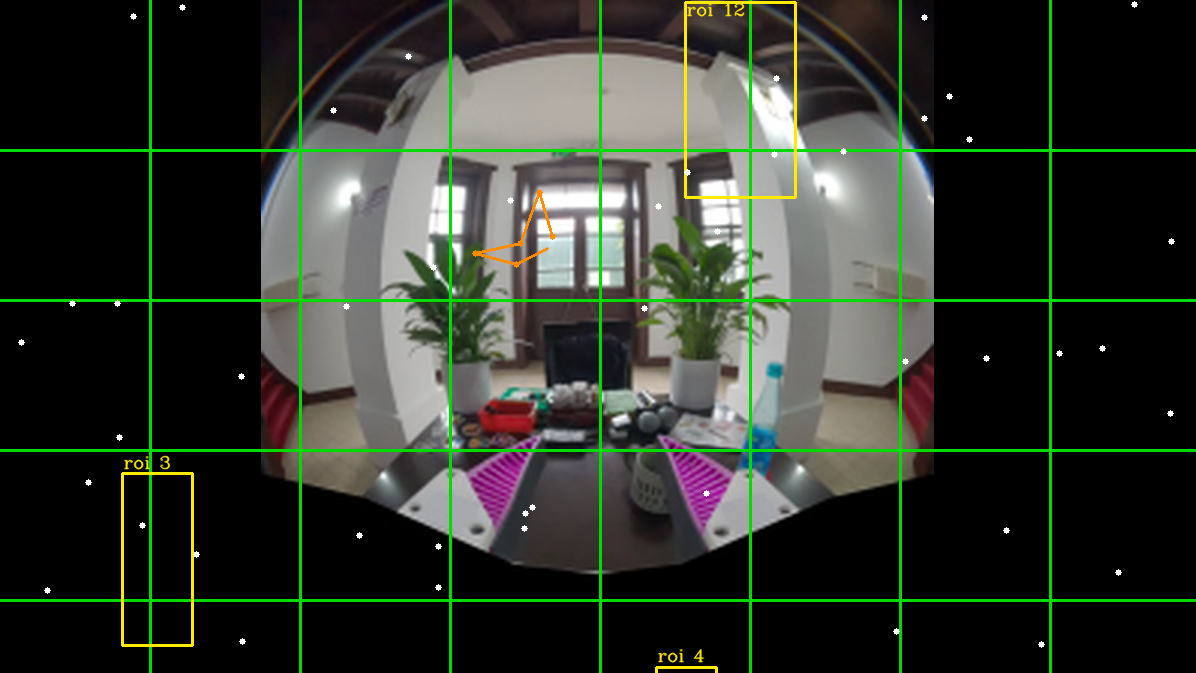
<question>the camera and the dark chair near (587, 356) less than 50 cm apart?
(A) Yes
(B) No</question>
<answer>B</answer>
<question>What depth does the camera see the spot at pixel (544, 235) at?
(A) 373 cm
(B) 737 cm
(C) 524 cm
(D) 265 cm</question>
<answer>A</answer>
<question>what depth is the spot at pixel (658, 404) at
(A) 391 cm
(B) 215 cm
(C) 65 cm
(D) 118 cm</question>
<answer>C</answer>
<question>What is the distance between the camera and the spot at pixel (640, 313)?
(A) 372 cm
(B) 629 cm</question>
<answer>A</answer>
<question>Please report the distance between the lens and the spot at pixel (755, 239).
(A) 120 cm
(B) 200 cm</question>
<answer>A</answer>
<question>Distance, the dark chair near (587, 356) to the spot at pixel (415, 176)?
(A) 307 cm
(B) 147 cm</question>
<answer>B</answer>
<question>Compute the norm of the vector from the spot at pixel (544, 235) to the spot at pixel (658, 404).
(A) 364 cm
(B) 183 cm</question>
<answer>A</answer>
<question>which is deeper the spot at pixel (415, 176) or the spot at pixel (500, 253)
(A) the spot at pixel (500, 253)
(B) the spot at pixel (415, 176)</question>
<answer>A</answer>
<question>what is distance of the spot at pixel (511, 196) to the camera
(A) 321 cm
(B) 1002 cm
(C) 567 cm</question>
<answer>A</answer>
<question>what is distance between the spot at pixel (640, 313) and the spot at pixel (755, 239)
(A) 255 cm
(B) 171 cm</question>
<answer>A</answer>
